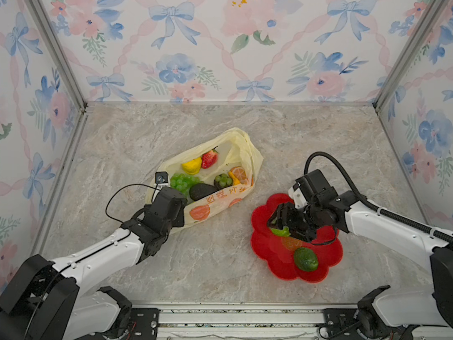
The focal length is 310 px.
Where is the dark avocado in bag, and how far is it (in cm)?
(197, 191), 93.5 cm
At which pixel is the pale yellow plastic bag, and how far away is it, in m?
(210, 177), 1.018 m
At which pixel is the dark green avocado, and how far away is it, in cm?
(304, 257), 80.2 cm
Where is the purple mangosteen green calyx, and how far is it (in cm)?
(222, 180), 94.9 cm
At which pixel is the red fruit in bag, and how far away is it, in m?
(208, 159), 1.020 m
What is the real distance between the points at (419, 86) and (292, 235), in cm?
67.6
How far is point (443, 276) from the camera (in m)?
0.436
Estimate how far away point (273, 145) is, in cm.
110.5
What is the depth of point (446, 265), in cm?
42.9
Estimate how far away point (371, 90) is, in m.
1.228
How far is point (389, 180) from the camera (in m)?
1.017
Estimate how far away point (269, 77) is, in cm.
117.5
